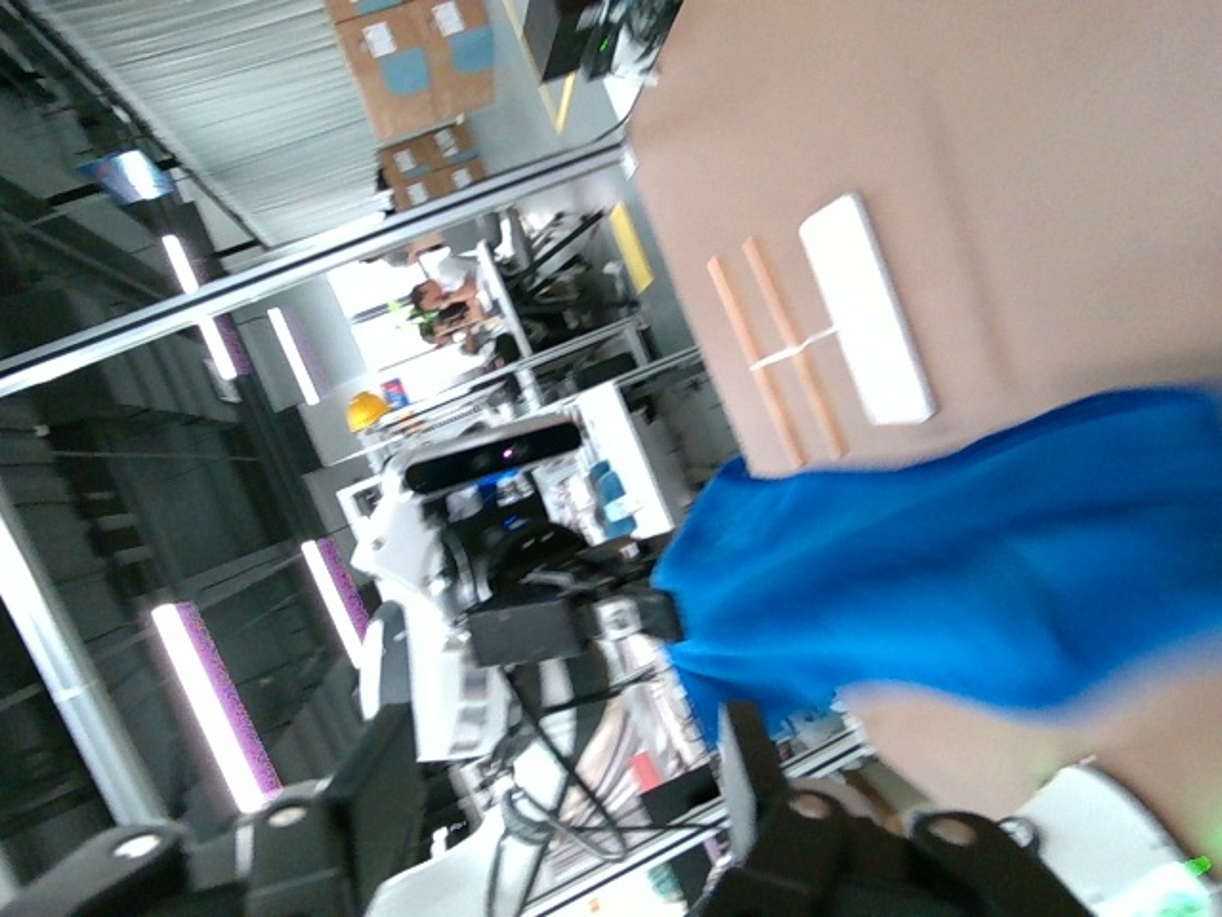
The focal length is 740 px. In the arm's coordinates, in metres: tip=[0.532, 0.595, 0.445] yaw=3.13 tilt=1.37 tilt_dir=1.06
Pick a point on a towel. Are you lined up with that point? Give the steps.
Towel: pixel (993, 554)
Where the gripper would land if lowered vertically: right of the image
Offset right in the image: about -0.003 m
Offset up in the image: about -0.131 m
Image right, in the arm's axes = (cos(yaw), sin(yaw)) = (cos(3.13), sin(3.13)) = (-1.000, 0.012)
Image up, in the arm's axes = (-sin(yaw), cos(yaw)) = (-0.012, -1.000)
Move = offset right * image right + offset up * image up = -0.003 * (-1.000, 0.012) + (-0.131) * (-0.012, -1.000) = (0.005, 0.131) m
New position = tip + move = (0.532, 0.595) + (0.005, 0.131) = (0.537, 0.726) m
Distance to move = sqrt(0.005^2 + 0.131^2) = 0.131 m
Lined up (within 0.02 m)? 0.131 >= 0.02, so no
